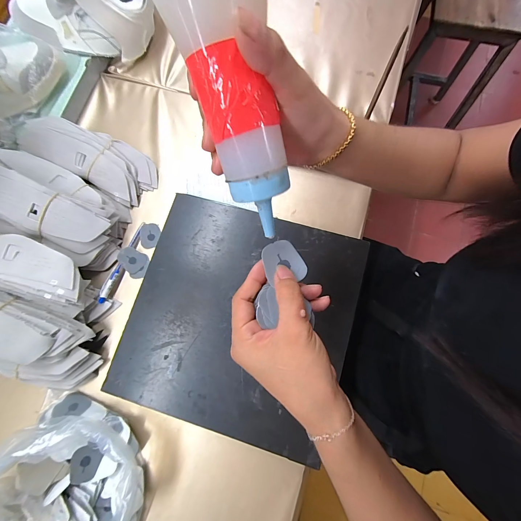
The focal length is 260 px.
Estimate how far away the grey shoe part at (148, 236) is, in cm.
42.4
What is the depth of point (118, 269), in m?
0.41
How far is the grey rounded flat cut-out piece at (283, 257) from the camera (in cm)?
22.5
